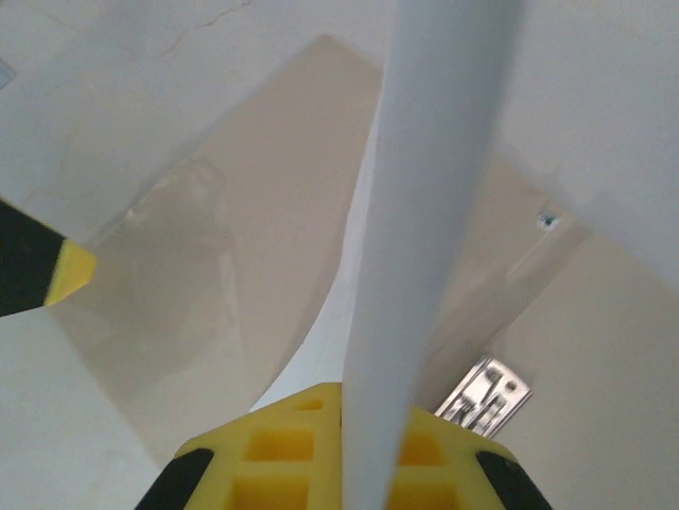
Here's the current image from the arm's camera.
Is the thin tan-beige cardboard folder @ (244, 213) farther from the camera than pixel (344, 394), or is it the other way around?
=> The thin tan-beige cardboard folder @ (244, 213).
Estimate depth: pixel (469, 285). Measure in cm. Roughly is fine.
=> ~27 cm.
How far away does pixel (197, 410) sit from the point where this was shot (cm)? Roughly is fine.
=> ~28 cm.
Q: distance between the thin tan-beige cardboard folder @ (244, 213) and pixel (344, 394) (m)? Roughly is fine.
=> ~0.24 m.
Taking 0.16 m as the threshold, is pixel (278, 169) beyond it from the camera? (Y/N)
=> Y.
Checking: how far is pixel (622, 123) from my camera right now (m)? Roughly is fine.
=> ~0.29 m.
